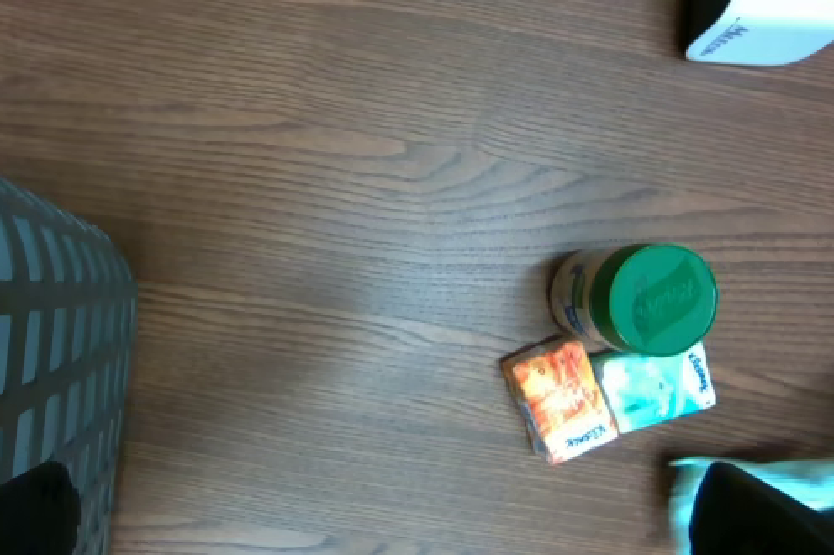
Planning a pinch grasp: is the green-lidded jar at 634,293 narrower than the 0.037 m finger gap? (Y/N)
N

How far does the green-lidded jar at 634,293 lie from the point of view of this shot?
308 mm

